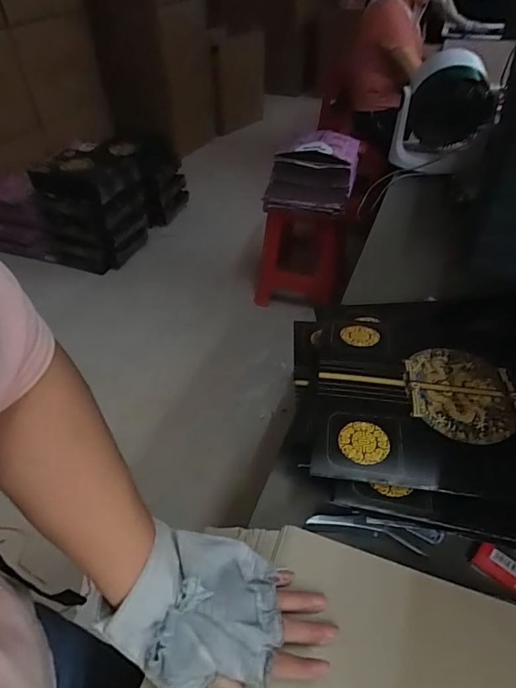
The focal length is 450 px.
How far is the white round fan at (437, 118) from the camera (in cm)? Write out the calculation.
Endpoints: (443, 49), (443, 174)
True size ≈ 33.9 cm
Apparent size = 174 − 49 = 125 px
Distance = focal length × true size ÷ apparent size = 450 × 33.9 ÷ 125 = 122.0 cm
